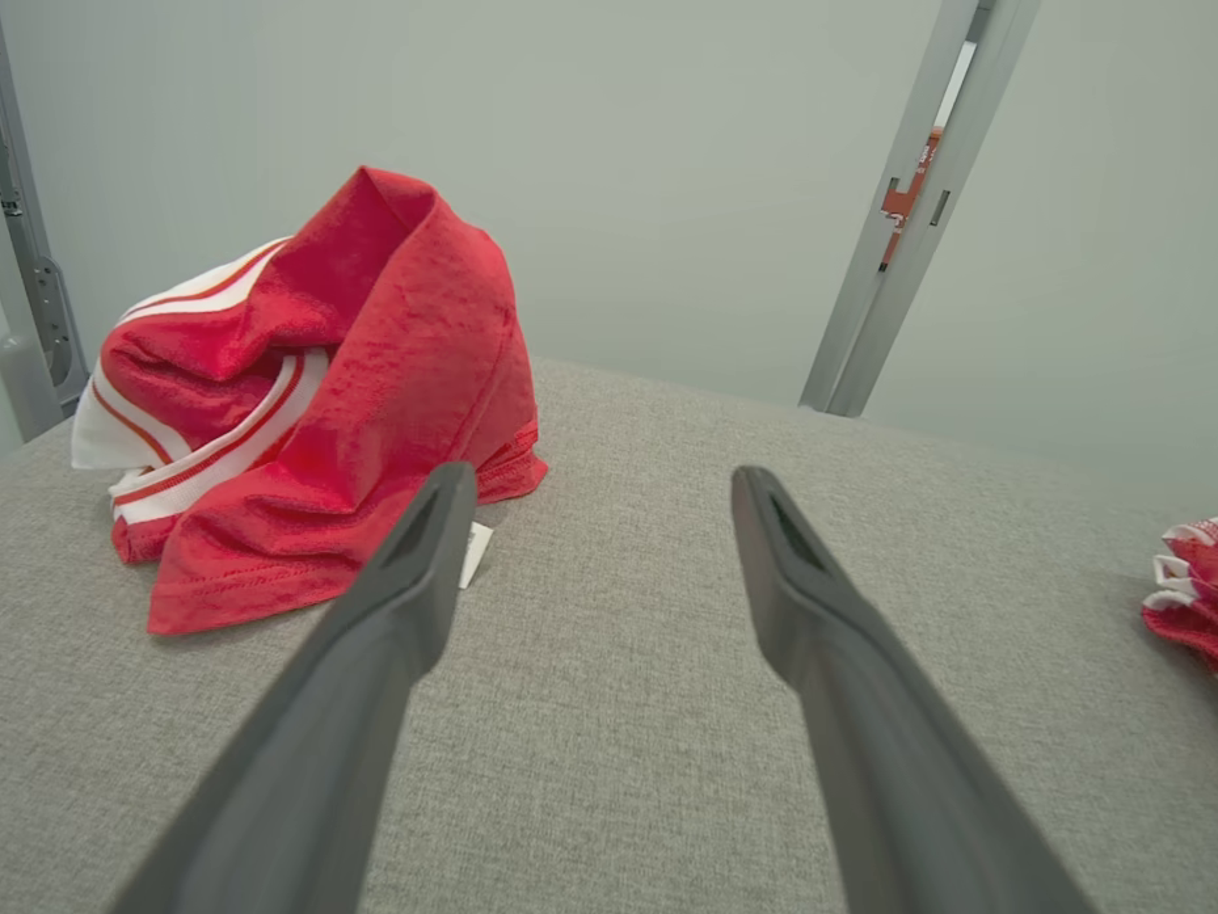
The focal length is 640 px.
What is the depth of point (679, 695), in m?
0.226
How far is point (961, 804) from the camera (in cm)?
5.5
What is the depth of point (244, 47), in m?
0.648
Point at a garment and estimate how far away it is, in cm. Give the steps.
Position in the image: (289, 460)
Edges: (113, 508), (511, 294)
Span in pixels = sqrt((511 - 113)^2 + (508 - 294)^2) = 452 px
Real span: about 16.5 cm
Distance from the camera = focal length * real span / span in pixels = 640 * 16.5 / 452 = 23.4 cm
